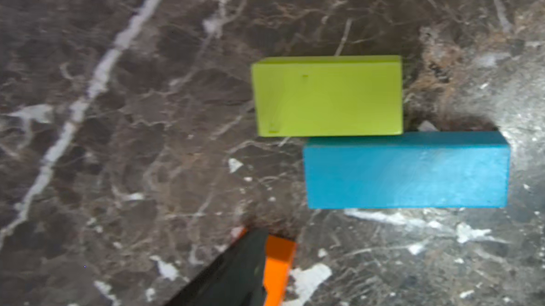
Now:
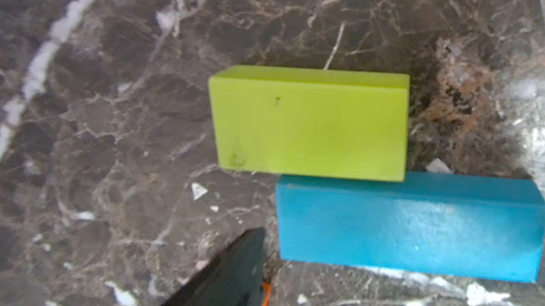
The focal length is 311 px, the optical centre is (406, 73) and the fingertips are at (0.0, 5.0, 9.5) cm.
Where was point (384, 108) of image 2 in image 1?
[385, 77]
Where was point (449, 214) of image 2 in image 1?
[438, 158]
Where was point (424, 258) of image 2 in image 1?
[421, 197]
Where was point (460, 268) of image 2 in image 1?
[449, 203]
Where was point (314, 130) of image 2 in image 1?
[333, 99]
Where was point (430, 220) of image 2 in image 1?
[423, 165]
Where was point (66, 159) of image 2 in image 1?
[122, 147]
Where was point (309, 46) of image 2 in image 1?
[324, 38]
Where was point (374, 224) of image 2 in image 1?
[381, 171]
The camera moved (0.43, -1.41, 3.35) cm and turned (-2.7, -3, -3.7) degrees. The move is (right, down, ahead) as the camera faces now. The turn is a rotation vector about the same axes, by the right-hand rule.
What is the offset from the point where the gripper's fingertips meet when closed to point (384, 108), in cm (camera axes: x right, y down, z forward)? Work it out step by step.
Same point in image 1: (385, 77)
Lens distortion: small
With the camera's turn undone = (385, 77) rotated by (2.7, 3, 3.7) degrees = (402, 62)
Parallax in y = 62 - 108 = -46 px
Pixels from centre = 62 - 73 = -11 px
Depth = (focal length * move down - pixels from centre * move ahead) / parallax = (311 * (-1.41) - (-11) * 3.35) / (-46) = (-438.51 - (-36.85)) / (-46) = -401.66 / (-46) = 8.7 cm
Right of the camera = (x - centre x) * depth / focal length = (384 - 406) * 8.7 / 311 = -0.6 cm
Down from the camera = (y - centre y) * depth / focal length = (108 - 73) * 8.7 / 311 = 1.0 cm
Offset = (right, down, depth) - fingertips = (-0.6, 1.0, 8.7) - (0.0, 5.0, 9.5) = (-0.6, -4.0, -0.8) cm
Between the fingers? no
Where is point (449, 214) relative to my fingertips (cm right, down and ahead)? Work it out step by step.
Same point in image 1: (438, 158)
Lens distortion: small
With the camera's turn undone = (438, 158) rotated by (2.7, 3, 3.7) degrees = (449, 145)
Parallax in y = 145 - 214 = -69 px
Pixels from centre = 145 - 73 = 72 px
Depth = (focal length * move down - pixels from centre * move ahead) / parallax = (311 * (-1.41) - 72 * 3.35) / (-69) = (-438.51 - 241.2) / (-69) = -679.71 / (-69) = 9.9 cm
Right of the camera: about 1.4 cm
Down from the camera: about 4.2 cm
Offset = (right, down, depth) - fingertips = (1.4, 4.2, 9.9) - (0.0, 5.0, 9.5) = (1.4, -0.8, 0.4) cm
Between the fingers? maybe
